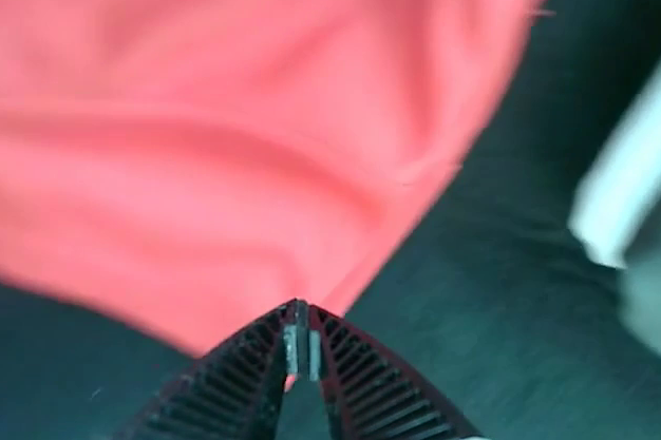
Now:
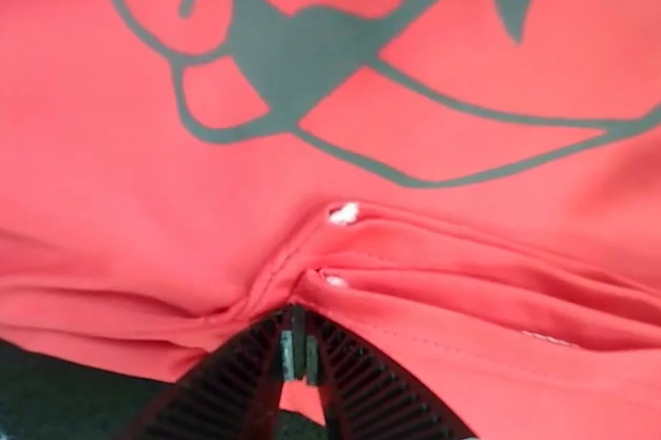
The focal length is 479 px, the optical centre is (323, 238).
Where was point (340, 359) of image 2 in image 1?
on the gripper
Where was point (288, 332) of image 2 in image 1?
moved
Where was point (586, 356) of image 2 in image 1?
out of view
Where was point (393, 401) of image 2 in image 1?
on the gripper
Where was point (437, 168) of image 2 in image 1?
out of view
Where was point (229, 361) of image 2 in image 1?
on the gripper
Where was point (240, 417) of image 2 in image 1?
on the gripper
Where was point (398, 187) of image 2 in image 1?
out of view
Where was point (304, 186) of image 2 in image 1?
out of view
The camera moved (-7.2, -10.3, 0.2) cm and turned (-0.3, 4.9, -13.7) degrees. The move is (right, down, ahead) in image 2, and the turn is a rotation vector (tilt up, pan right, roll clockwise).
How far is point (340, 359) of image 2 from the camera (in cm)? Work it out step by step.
Match in image 1: it moves with the camera, so can't triangulate
Depth by eye ≈ 10.5 cm
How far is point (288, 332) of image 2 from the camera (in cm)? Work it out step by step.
Match in image 1: it moved, so can't triangulate
Depth by eye ≈ 11.4 cm
